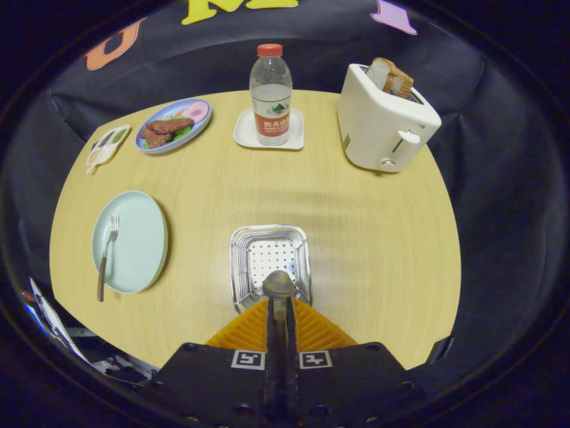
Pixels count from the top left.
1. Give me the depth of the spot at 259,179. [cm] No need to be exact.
32 centimeters
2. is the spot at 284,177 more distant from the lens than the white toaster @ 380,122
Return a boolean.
true
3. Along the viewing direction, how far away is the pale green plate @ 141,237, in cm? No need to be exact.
27 centimeters
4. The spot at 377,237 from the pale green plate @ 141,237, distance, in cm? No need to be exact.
41 centimeters
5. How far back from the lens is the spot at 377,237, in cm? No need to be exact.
29 centimeters
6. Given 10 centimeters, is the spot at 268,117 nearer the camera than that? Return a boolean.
false
